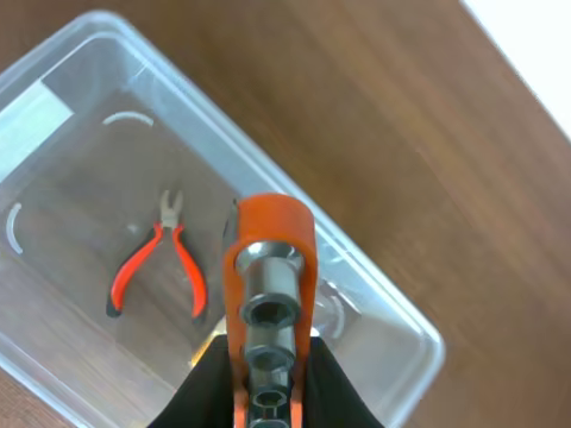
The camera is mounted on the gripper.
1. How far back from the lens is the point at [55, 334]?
29.3 centimetres
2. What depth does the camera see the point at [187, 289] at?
32.1 centimetres
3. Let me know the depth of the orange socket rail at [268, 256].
7.5 centimetres
